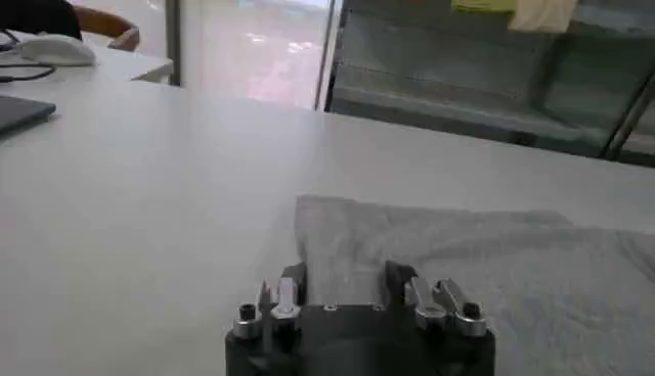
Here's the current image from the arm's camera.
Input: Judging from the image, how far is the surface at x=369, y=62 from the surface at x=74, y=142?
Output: approximately 127.3 centimetres
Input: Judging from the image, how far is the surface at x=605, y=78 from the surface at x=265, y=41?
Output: approximately 135.2 centimetres
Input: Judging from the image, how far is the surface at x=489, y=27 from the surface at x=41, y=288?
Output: approximately 160.9 centimetres
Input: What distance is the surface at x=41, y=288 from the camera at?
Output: approximately 18.0 centimetres
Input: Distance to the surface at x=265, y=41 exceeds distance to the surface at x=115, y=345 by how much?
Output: approximately 141.4 centimetres
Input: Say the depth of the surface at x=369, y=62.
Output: approximately 141.9 centimetres
